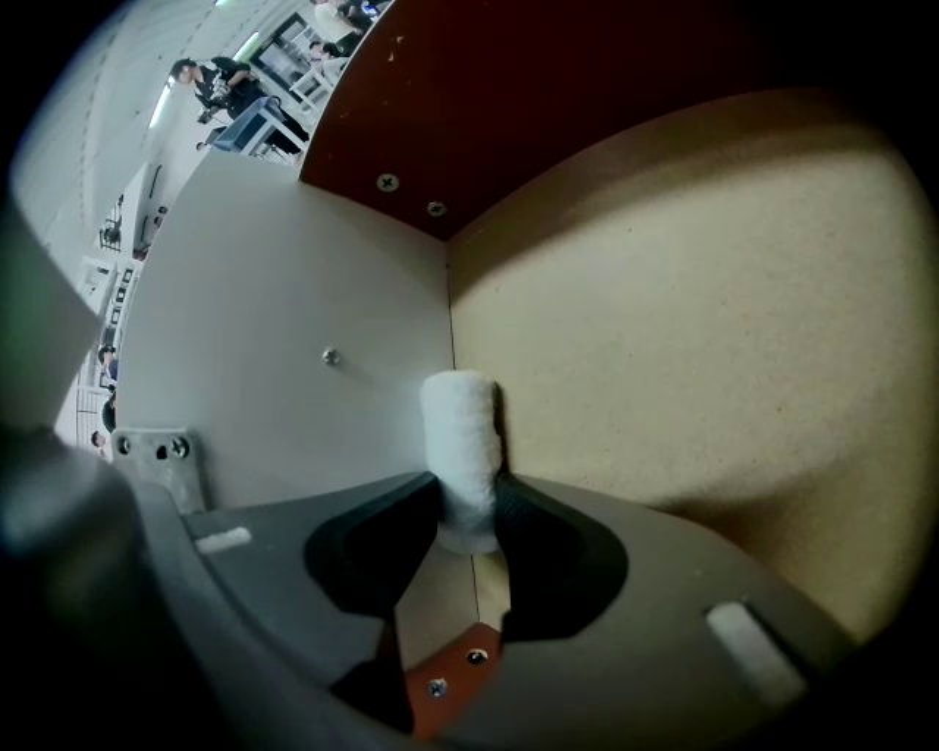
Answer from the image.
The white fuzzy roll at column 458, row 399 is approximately 3.6 cm in width.
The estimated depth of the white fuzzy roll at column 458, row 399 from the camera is 10.2 cm.
